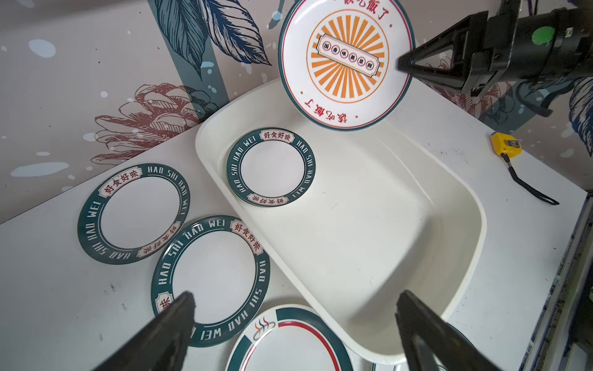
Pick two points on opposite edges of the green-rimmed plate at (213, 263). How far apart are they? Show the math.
True size: about 17.7 cm
Edge pixels: (170, 244), (254, 316)
Size in pixels = sqrt((254 - 170)^2 + (316 - 244)^2) = 111 px
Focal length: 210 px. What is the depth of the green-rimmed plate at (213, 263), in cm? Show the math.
Depth = focal length * true size / size in pixels = 210 * 17.7 / 111 = 33.5 cm
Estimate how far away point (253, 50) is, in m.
0.497
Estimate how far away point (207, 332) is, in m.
0.301
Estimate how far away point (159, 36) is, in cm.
36.1
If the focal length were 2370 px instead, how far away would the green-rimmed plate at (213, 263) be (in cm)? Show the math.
Depth = focal length * true size / size in pixels = 2370 * 17.7 / 111 = 377.9 cm
